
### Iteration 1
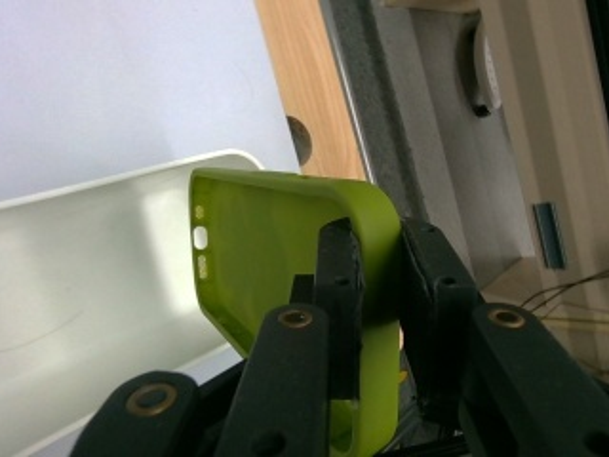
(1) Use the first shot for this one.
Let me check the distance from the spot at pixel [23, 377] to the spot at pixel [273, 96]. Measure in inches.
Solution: Around 10 inches

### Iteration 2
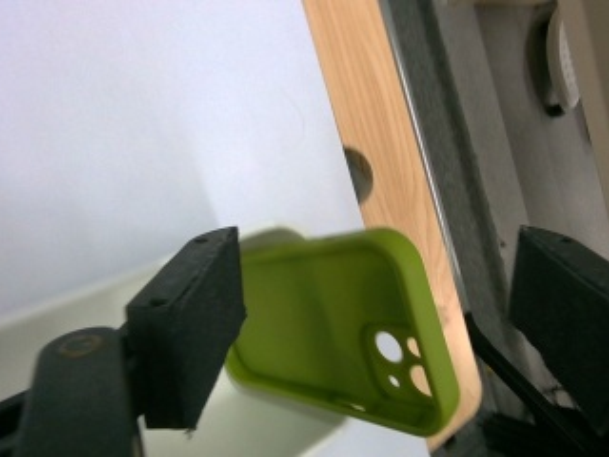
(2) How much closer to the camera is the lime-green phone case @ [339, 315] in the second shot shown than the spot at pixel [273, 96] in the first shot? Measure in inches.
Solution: 7 inches
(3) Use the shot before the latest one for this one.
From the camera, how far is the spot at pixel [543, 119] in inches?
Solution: Around 46 inches
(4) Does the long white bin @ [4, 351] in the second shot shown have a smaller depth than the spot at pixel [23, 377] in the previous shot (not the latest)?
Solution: Yes
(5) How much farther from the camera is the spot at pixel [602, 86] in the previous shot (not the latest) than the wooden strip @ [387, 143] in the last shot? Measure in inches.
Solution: 15 inches
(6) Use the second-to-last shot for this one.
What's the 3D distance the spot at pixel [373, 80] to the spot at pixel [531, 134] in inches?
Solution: Around 21 inches
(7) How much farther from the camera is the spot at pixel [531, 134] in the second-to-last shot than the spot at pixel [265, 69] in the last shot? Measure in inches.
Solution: 36 inches
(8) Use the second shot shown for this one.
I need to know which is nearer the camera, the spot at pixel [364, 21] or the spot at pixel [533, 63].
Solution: The spot at pixel [364, 21]
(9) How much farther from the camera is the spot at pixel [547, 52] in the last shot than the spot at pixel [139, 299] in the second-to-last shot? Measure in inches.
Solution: 50 inches
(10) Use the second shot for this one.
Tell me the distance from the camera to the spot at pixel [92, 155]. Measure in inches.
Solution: Around 9 inches
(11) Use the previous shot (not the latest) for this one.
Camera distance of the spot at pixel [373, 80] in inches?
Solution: Around 55 inches
